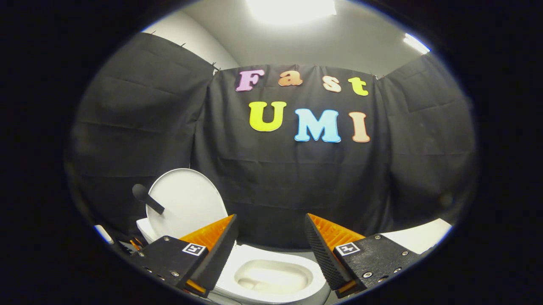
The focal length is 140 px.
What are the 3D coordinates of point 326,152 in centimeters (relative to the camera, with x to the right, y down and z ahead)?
(39.4, -5.2, 102.6)

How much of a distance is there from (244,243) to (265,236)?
0.768 feet

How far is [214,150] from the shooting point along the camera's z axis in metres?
1.135

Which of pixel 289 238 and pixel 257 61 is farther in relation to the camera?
pixel 257 61

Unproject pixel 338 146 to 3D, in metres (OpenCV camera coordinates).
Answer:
(0.500, -0.107, 1.019)

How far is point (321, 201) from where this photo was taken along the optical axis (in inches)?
38.58

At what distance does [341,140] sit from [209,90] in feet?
4.818

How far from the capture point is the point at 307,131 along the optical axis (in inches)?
42.36

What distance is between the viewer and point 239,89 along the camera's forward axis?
1.270m

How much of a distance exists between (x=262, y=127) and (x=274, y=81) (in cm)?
62.1

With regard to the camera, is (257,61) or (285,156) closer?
(285,156)

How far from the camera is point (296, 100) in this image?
1146 millimetres

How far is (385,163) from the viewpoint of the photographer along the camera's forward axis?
90.0cm

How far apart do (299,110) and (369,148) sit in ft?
2.334

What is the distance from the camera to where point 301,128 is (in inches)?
42.72

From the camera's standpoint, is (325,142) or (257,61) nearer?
(325,142)

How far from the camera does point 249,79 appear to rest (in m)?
1.280

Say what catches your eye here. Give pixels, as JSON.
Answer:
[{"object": "dark knobbed handle", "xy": [146, 198]}]
